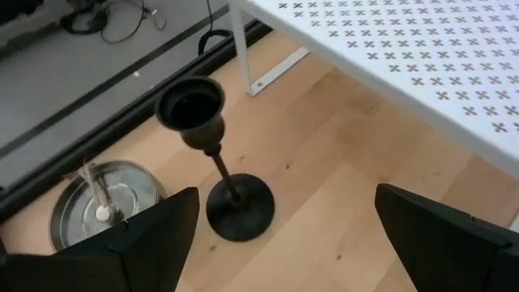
(1) To get the tool pointing straight at the squat silver holder at (102, 202), which way do I go and by how much? Tell me briefly.
Solution: Adjust 124mm left and 44mm down.
